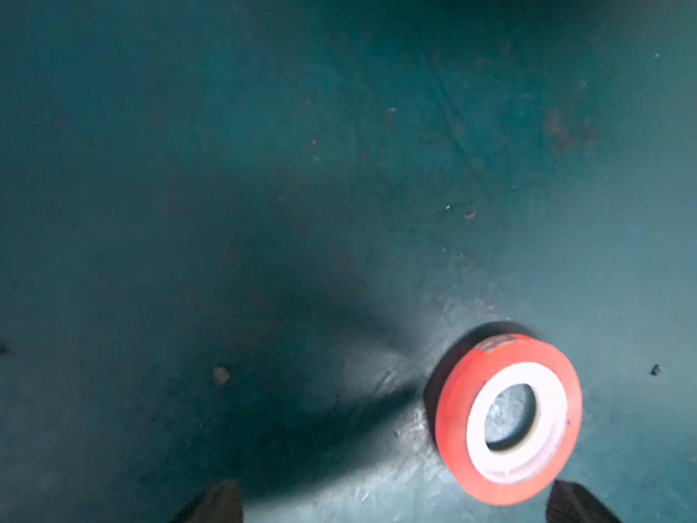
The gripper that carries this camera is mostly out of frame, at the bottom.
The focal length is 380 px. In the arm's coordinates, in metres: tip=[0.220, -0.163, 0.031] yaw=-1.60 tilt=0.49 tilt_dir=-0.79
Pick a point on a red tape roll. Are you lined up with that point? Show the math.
Red tape roll: pixel (454, 408)
Where the gripper would land: (373, 462)
Error right in the image ≈ 0.025 m
Error up in the image ≈ 0.015 m
Image right, in the arm's axes = (cos(yaw), sin(yaw)) = (cos(-1.60), sin(-1.60)) = (-0.029, -1.000)
Image up, in the arm's axes = (-sin(yaw), cos(yaw)) = (1.000, -0.029)
Move = error right * image right + error up * image up = 0.025 * (-0.029, -1.000) + 0.015 * (1.000, -0.029) = (0.014, -0.025) m
Goal = tip + move = (0.220, -0.163) + (0.014, -0.025) = (0.234, -0.188) m
Distance to move = sqrt(0.014^2 + (-0.025)^2) = 0.029 m
Lined up (within 0.02 m)? 0.029 >= 0.02, so no
